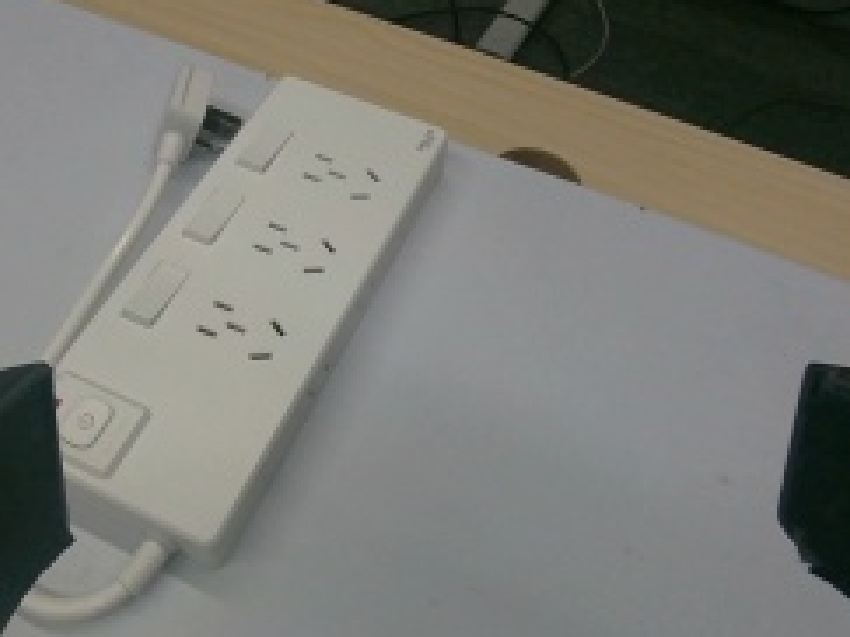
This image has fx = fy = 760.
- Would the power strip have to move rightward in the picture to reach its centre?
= yes
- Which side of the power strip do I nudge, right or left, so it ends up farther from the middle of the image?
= right
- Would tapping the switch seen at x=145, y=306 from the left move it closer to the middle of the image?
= yes
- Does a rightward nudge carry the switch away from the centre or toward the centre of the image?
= toward the centre
